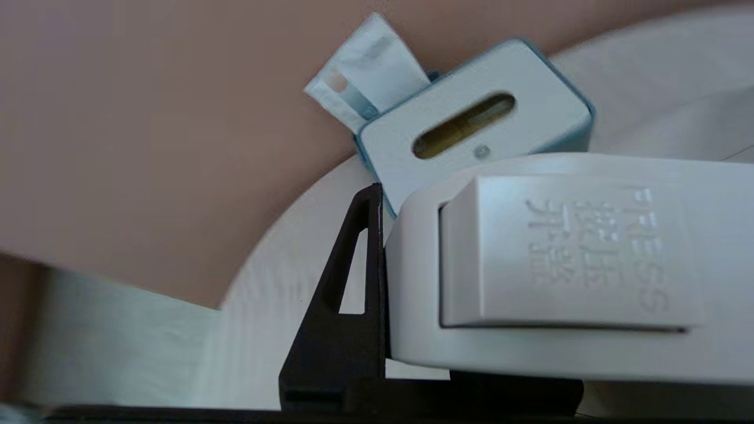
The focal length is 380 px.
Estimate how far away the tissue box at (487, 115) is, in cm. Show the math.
Real size ≈ 18.3 cm
Edges: (362, 158), (573, 86)
Size in the image = √((573 - 362)² + (158 - 86)²) = 223 px
Depth = focal length · real size / size in the image = 380 · 18.3 / 223 = 31.2 cm
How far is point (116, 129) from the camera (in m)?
0.363
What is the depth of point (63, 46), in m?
0.289
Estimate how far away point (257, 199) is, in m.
0.511
